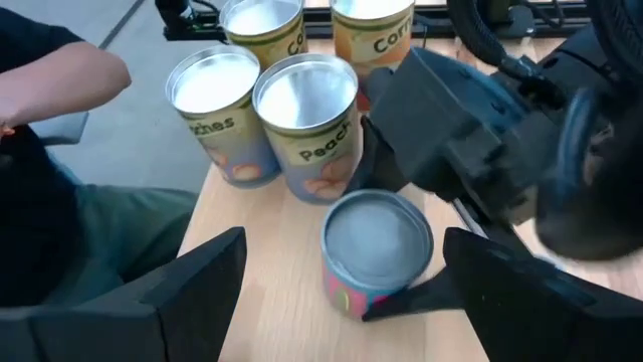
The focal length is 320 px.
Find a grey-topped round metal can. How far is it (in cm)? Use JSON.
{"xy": [213, 78], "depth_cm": 23.1}
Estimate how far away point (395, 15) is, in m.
0.240
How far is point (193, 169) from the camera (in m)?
1.569
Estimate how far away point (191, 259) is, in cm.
7.8
